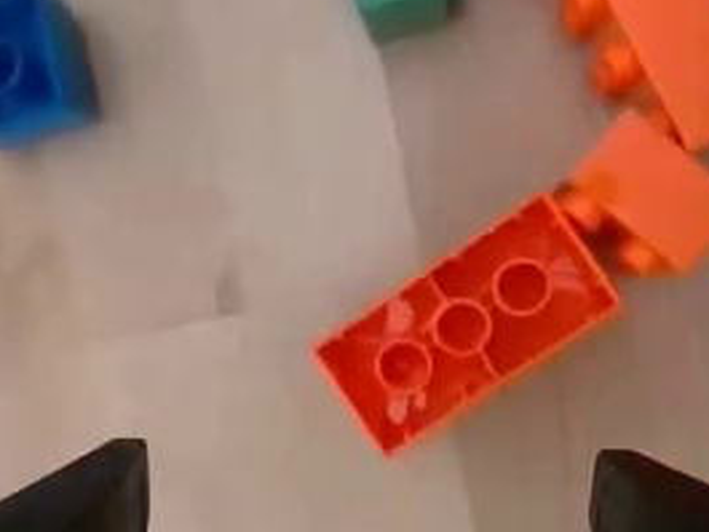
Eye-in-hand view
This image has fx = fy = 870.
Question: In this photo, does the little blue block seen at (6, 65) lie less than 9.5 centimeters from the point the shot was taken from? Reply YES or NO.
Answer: NO

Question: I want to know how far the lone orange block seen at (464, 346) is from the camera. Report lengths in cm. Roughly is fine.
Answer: Close to 20 centimeters.

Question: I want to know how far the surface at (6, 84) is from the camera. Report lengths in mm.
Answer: Estimated at 213 millimeters.

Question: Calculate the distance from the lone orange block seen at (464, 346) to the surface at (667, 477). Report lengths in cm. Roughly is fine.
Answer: Roughly 10 centimeters in a straight line.

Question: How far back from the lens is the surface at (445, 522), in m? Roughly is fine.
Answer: 0.22 meters or so.

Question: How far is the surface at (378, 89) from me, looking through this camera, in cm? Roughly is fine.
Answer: Roughly 22 centimeters.

